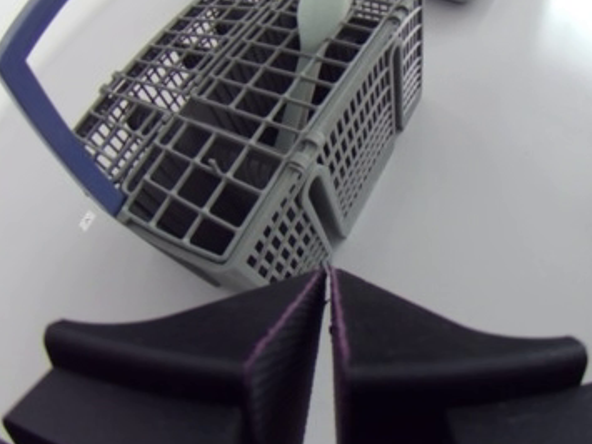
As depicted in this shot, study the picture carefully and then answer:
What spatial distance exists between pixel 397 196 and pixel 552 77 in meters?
0.20

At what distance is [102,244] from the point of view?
310mm

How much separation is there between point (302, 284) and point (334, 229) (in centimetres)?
14.6

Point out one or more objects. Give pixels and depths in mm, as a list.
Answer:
- spoon [324, 2]: 162 mm

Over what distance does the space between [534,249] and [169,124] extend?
23.6cm

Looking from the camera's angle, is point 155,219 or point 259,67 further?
point 259,67

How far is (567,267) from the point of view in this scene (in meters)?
0.21

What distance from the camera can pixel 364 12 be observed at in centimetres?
17.9

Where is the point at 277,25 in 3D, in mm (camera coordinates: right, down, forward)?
(-12, -107, 189)

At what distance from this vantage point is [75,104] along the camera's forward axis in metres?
0.42

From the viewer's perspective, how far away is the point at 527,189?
23.6cm

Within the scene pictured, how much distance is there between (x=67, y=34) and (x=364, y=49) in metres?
0.63

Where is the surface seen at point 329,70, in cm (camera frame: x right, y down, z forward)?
(1.5, -7.3, 17.3)

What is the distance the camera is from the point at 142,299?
277 millimetres

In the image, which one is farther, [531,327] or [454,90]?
[454,90]

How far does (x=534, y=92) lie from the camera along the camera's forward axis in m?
0.27

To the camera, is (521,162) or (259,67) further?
(521,162)

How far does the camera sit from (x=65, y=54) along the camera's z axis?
505 mm
